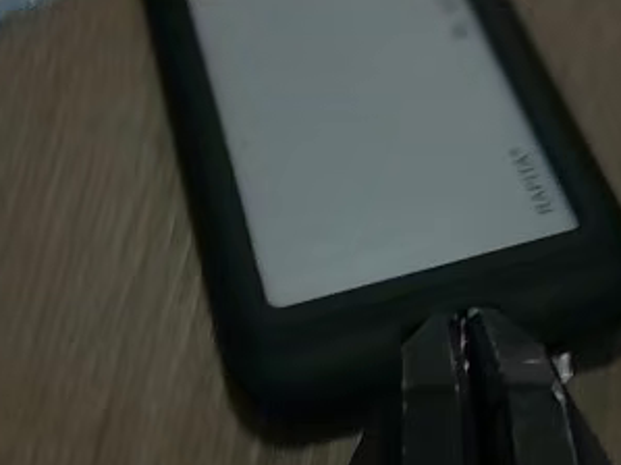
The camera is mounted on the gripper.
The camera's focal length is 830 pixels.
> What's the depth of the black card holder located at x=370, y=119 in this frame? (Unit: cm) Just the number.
15.1
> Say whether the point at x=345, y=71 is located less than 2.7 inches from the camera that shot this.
no
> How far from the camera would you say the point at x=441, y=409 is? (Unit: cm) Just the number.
8.0
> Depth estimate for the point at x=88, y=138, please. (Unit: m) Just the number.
0.155
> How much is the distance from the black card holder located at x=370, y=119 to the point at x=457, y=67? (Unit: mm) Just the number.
21
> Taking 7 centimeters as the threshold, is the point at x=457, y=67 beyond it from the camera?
yes
